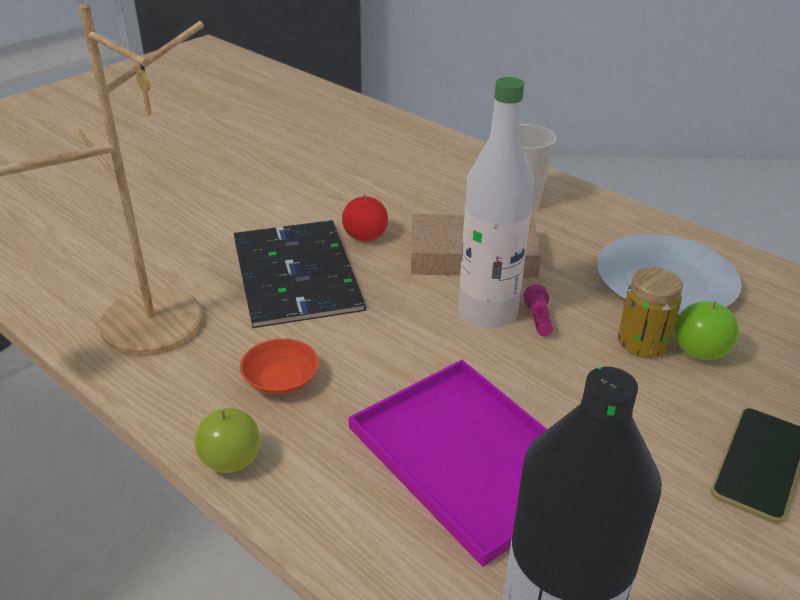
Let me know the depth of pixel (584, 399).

0.491 m from the camera.

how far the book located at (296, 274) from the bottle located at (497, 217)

About 0.301 m apart.

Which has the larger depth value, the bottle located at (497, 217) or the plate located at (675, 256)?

The plate is the farther one.

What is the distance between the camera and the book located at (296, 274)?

It's 1.090 m away.

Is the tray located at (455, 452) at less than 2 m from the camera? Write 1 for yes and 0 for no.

1

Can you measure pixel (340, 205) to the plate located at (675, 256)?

roughly 0.490 m

